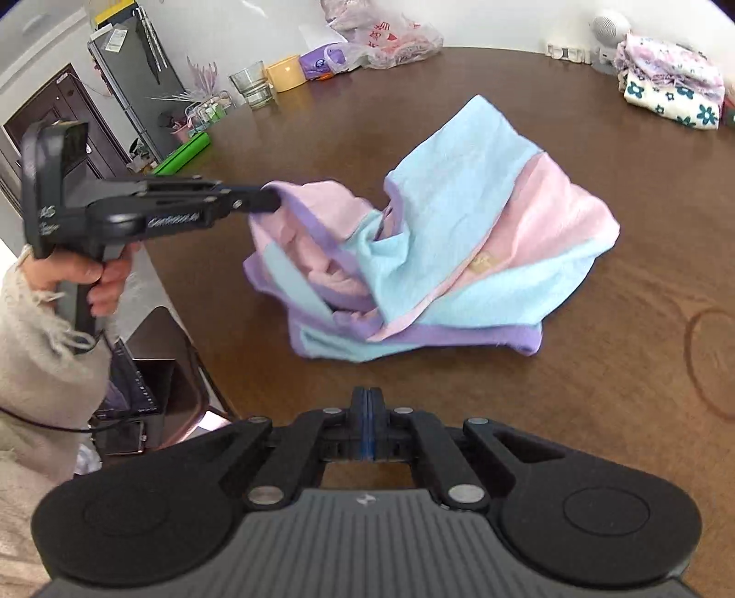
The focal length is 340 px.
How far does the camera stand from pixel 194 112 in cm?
175.1

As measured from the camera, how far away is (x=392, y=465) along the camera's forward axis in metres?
0.158

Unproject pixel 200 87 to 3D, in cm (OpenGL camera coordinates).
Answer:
(-124.0, 165.4, -191.4)

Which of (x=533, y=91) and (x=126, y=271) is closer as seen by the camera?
(x=126, y=271)

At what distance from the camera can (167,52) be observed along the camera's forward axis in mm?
1871

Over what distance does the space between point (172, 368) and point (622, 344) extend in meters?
0.781

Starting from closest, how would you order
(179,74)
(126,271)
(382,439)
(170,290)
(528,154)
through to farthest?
1. (382,439)
2. (126,271)
3. (528,154)
4. (170,290)
5. (179,74)

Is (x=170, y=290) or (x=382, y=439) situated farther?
(x=170, y=290)

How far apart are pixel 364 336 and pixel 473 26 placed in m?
0.797

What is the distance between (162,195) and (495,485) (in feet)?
0.741

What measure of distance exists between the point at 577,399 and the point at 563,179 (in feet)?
0.497

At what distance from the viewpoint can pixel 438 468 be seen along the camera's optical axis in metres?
0.065

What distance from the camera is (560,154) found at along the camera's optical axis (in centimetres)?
26.5

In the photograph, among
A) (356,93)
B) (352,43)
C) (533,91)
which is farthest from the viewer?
(352,43)

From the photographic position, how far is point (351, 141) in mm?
387

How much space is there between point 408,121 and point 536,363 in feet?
1.133

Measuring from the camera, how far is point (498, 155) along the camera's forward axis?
23.4 cm

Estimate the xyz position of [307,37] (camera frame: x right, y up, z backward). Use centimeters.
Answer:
(-15.1, 68.0, -64.3)

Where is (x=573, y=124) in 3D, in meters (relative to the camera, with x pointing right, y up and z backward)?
(0.232, 0.211, -0.294)

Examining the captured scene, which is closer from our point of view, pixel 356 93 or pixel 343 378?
pixel 343 378

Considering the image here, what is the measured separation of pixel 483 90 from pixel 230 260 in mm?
412

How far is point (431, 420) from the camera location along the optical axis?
93 millimetres

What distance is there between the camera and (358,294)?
199 millimetres
